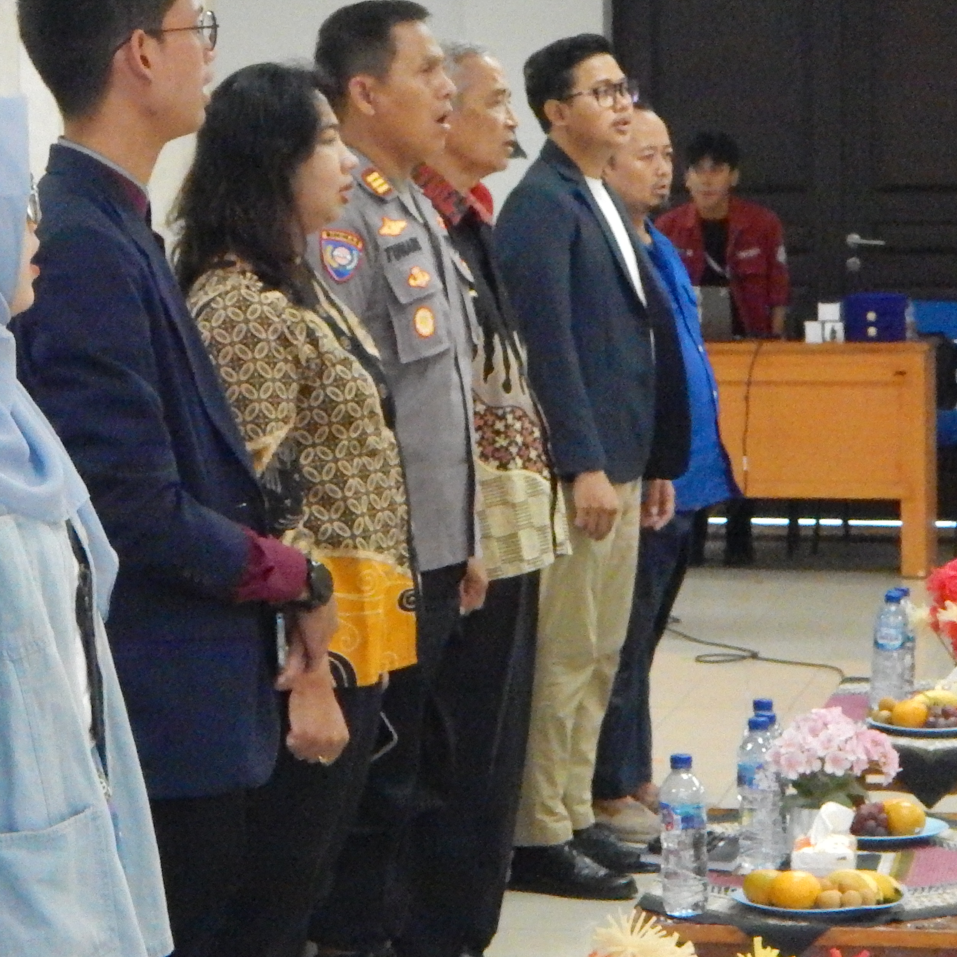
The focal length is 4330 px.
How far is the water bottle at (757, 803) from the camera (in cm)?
677.3
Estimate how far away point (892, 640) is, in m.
8.464
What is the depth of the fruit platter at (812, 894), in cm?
647.9
